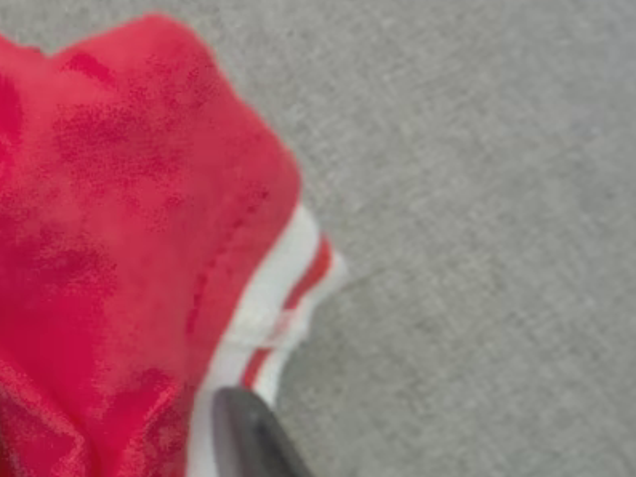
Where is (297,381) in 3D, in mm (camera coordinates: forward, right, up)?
(133, -3, -24)

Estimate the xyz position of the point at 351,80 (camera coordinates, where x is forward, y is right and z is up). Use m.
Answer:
(0.174, 0.006, 0.032)

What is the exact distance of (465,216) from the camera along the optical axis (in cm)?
16.4

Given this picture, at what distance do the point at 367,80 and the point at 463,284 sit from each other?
4.8 cm

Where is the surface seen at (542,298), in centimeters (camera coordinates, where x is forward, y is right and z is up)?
(16.0, 4.0, -1.2)

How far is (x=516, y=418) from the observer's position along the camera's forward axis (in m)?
0.145

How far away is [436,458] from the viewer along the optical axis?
0.136 meters

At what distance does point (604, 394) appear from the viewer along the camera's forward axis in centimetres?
15.3

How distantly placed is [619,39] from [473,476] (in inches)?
4.56

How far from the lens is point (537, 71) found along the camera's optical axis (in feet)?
0.629

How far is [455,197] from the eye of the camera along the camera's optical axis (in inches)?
6.53

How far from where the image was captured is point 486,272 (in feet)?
0.521

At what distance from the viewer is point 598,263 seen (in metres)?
0.168

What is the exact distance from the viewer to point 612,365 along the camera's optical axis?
0.157 m
